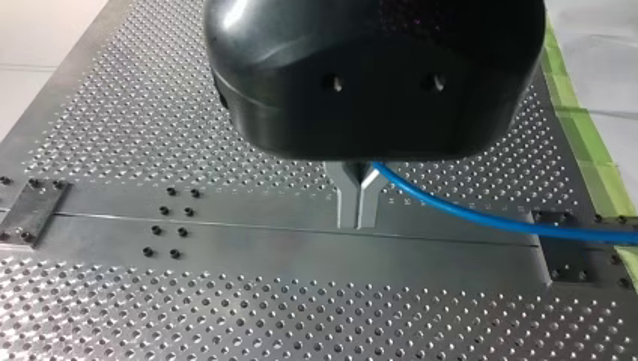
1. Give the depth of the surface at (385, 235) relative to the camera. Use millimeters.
540 mm
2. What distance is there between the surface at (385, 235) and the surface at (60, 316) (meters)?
0.355 m
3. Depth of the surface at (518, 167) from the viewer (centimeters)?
61.7 cm
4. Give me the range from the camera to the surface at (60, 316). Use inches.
18.2 in
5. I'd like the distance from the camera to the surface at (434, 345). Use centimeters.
45.4 cm
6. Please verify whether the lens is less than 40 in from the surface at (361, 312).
Yes
